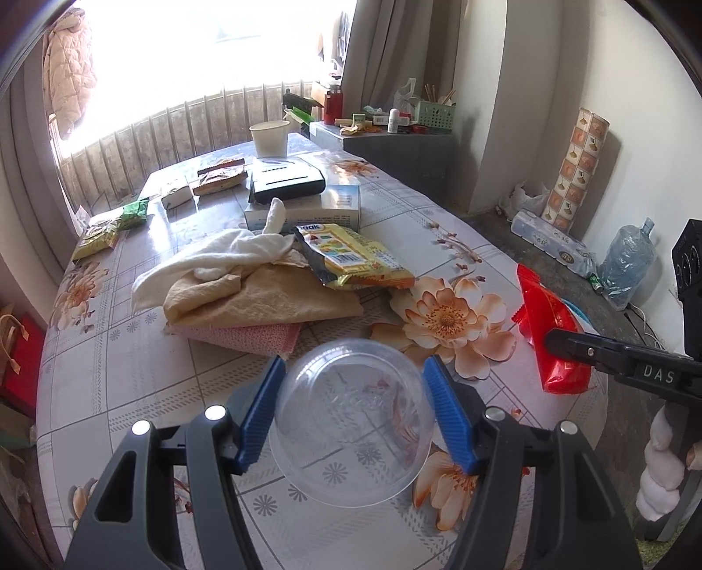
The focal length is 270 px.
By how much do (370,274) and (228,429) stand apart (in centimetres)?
15.1

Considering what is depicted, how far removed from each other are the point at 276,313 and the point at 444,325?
13.4cm

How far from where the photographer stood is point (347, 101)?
981 millimetres

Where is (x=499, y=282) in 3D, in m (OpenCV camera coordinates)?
(0.154, -0.013, 0.250)

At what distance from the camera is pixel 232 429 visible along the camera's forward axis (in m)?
0.07

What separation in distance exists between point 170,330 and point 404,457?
219 millimetres

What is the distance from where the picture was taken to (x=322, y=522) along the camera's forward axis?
0.12 m

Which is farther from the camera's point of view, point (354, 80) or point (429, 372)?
point (354, 80)

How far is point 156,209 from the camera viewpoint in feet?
1.19

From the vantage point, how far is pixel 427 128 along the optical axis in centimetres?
96.9

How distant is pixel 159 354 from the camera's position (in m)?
0.19

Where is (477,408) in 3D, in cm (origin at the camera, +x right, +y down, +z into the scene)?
(4.0, 3.6, 7.4)

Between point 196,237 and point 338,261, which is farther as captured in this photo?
point 196,237

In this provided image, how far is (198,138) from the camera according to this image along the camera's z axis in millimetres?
1549

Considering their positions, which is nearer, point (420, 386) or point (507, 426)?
point (507, 426)

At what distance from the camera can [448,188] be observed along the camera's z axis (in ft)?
4.33

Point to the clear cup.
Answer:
(351, 421)

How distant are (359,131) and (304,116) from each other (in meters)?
0.56
